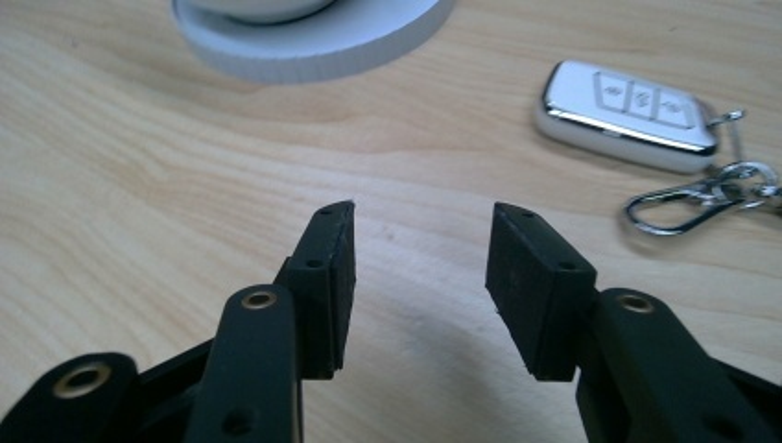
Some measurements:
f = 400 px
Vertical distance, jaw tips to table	32 millimetres
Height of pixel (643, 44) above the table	0 millimetres
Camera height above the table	131 millimetres
